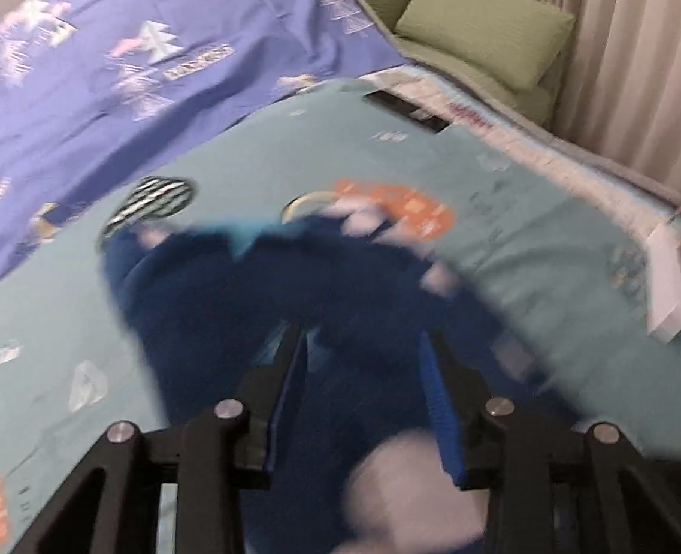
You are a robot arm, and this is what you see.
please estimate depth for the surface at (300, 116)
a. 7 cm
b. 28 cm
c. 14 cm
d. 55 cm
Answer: d
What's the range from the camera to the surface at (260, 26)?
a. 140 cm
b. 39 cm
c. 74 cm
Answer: c
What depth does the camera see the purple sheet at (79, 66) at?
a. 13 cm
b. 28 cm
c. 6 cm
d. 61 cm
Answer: d
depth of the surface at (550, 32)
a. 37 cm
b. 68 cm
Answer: b
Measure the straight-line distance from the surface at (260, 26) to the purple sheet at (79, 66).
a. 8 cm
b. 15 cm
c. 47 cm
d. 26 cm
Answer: c
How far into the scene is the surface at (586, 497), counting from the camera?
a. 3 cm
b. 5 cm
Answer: b
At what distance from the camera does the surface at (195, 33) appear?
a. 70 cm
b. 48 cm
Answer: a
